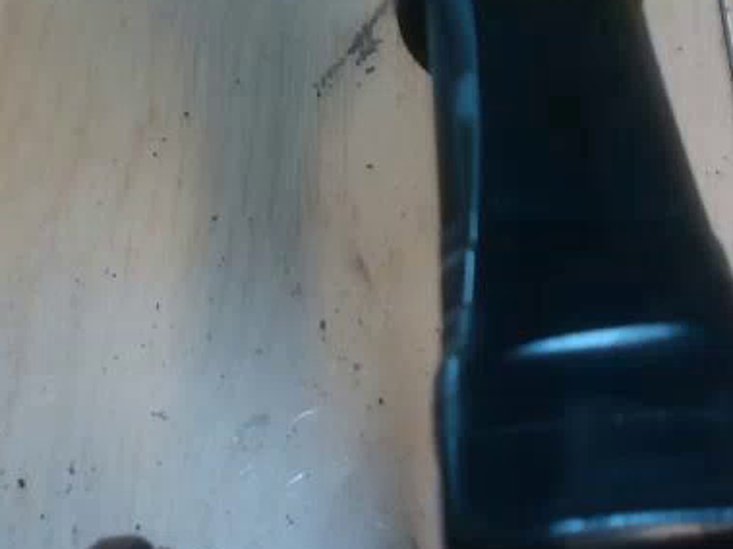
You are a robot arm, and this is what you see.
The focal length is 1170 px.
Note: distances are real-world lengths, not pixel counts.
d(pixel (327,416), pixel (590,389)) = 6.9 inches.
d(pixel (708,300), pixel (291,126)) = 8.2 inches.
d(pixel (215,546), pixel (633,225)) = 6.7 inches.
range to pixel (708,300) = 3.6 inches.
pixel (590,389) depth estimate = 3.4 inches.
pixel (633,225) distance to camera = 3.7 inches.
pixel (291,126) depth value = 11.4 inches.
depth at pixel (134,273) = 10.7 inches.
